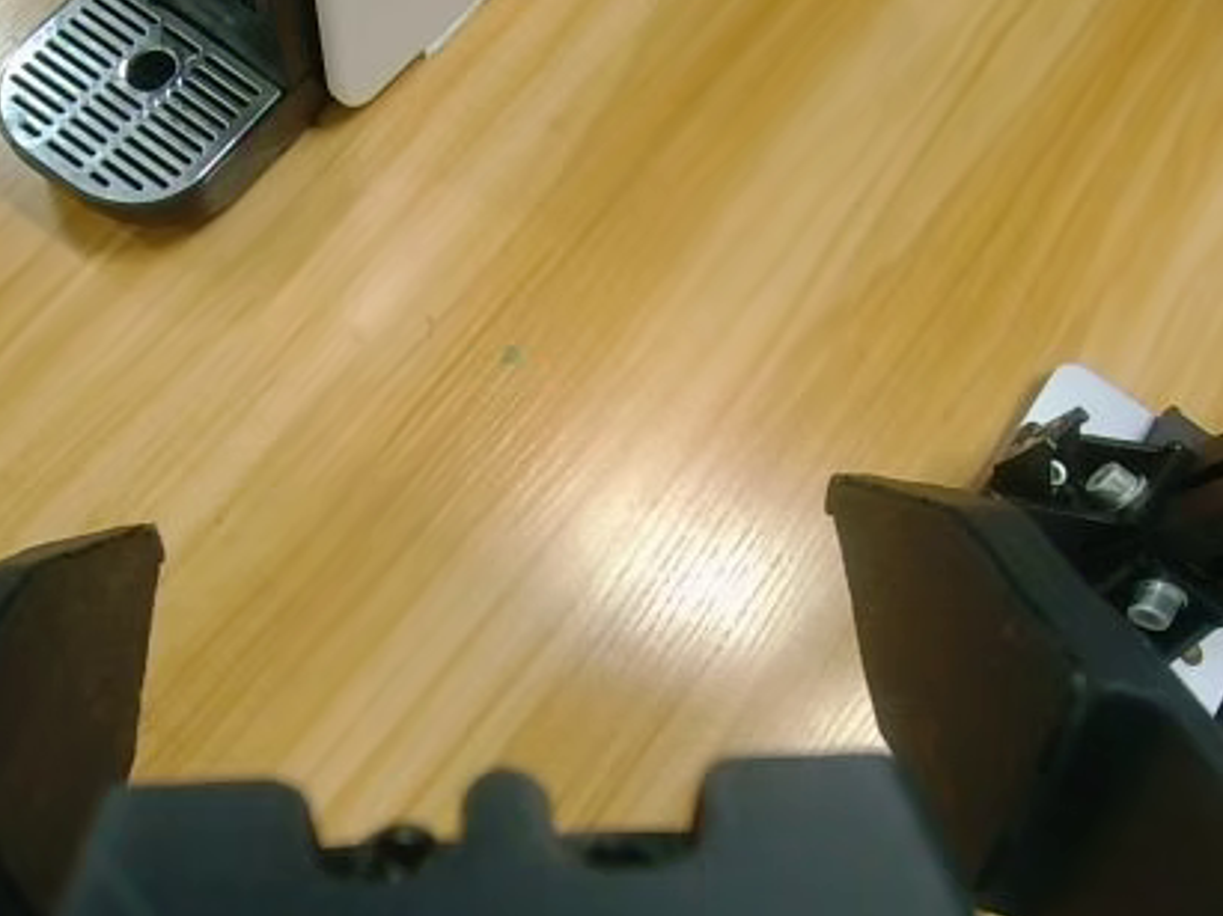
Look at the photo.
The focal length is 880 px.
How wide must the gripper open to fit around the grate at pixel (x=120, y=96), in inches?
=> 3.2 inches.
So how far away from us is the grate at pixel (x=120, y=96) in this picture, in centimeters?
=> 30.9 centimeters.
